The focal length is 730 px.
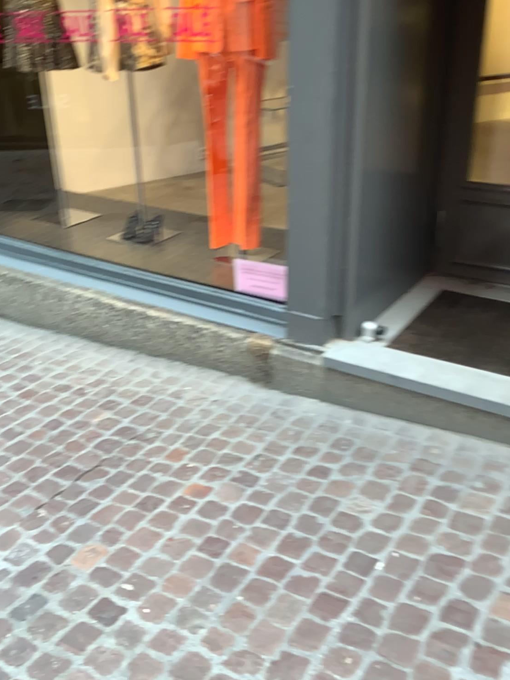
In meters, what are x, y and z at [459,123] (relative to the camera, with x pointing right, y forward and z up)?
(0.95, 3.41, 1.01)

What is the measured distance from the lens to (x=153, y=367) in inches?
137

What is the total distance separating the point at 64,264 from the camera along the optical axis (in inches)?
154

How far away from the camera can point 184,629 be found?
2.00m

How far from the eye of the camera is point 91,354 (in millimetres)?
3697

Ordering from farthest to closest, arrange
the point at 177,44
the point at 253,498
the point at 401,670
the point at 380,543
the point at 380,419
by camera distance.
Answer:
the point at 177,44 → the point at 380,419 → the point at 253,498 → the point at 380,543 → the point at 401,670

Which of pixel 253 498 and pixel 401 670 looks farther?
pixel 253 498

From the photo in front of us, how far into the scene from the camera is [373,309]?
3267mm

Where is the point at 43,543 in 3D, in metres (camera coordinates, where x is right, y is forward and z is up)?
(-0.70, 2.38, -0.67)

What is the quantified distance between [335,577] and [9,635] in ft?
3.09

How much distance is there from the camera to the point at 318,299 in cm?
296

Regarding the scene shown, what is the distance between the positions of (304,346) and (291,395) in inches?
8.9

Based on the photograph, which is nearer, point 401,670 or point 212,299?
point 401,670

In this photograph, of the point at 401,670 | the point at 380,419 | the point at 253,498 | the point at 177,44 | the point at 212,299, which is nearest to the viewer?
the point at 401,670

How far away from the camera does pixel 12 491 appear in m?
2.66

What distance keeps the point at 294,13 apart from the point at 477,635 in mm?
2043

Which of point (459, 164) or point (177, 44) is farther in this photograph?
point (459, 164)

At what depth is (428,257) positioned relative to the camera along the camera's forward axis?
12.1 feet

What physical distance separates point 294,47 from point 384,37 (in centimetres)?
42

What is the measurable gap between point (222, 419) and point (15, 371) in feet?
3.96

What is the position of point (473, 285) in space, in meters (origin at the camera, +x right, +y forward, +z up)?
(1.06, 3.55, 0.26)

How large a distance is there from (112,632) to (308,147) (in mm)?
1767

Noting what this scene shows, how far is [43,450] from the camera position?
290 centimetres
